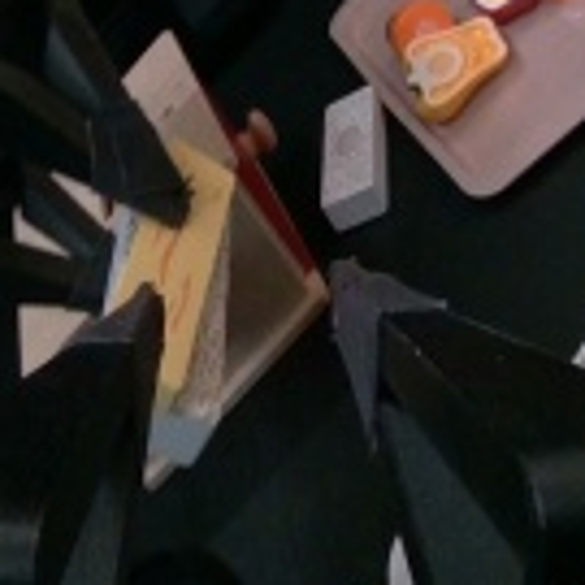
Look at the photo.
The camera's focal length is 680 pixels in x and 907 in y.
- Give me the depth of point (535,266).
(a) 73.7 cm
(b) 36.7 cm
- b
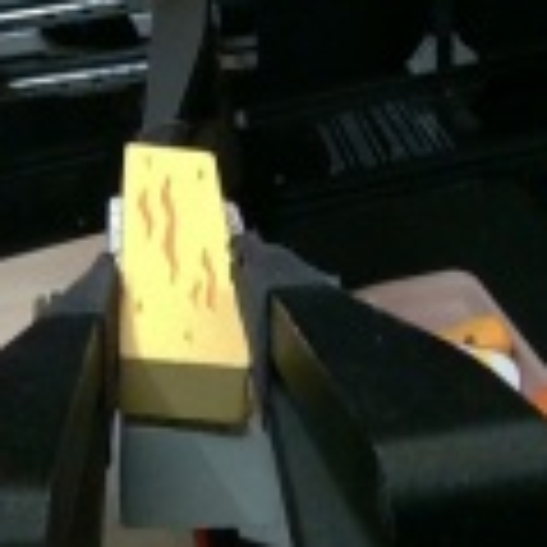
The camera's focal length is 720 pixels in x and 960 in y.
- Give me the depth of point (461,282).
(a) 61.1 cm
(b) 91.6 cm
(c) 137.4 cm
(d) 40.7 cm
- a
